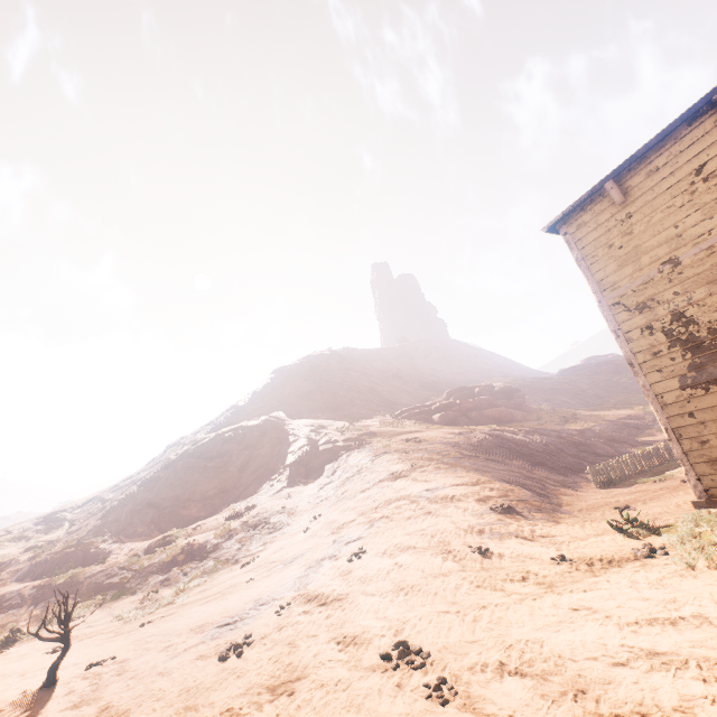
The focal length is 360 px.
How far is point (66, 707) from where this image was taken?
6.75m

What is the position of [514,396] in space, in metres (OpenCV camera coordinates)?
(16.36, 3.93, 37.53)

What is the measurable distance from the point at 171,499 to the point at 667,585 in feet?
97.1

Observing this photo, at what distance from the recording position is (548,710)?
380 cm

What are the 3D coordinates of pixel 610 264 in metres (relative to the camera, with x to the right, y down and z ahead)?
(5.18, -1.93, 7.38)

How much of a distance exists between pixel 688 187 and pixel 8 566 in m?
42.0

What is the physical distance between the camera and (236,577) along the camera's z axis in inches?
549

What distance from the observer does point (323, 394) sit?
42812 millimetres

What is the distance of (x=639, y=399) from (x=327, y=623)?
5014 centimetres

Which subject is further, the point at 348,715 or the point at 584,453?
the point at 584,453

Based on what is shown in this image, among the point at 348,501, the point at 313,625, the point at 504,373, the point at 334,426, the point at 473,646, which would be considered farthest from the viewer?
the point at 504,373

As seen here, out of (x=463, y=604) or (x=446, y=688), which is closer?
(x=446, y=688)

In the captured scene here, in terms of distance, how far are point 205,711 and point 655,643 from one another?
632cm

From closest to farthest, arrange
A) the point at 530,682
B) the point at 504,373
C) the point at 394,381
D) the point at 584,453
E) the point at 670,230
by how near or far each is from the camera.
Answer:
the point at 530,682 → the point at 670,230 → the point at 584,453 → the point at 394,381 → the point at 504,373

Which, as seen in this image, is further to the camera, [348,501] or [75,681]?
[348,501]

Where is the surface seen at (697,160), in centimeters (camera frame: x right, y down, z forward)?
(579, -338, 612)

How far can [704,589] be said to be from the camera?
5.45 meters

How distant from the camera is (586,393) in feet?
163

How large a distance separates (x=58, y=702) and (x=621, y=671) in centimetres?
996

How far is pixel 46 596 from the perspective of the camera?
18.8 metres

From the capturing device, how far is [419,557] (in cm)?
938

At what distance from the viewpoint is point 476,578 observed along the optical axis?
25.8ft

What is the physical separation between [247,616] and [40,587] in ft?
61.7
